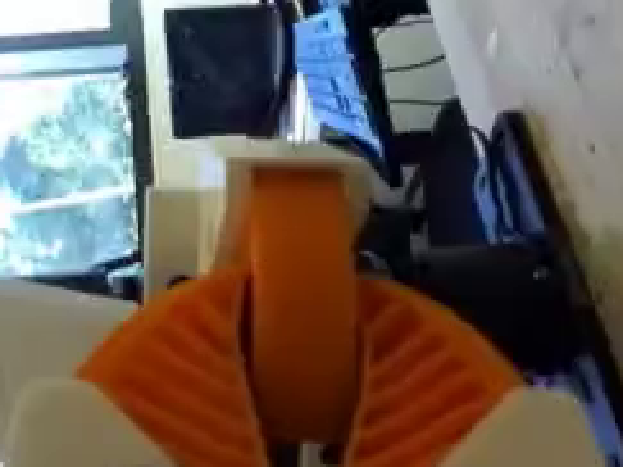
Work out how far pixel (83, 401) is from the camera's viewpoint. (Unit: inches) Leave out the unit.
5.0
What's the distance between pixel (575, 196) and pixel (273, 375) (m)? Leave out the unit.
0.320
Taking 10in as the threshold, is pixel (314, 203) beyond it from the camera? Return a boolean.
false
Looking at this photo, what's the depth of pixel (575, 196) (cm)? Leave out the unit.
43.4
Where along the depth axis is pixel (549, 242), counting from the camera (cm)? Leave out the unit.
44.6
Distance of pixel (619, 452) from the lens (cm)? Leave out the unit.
40.0
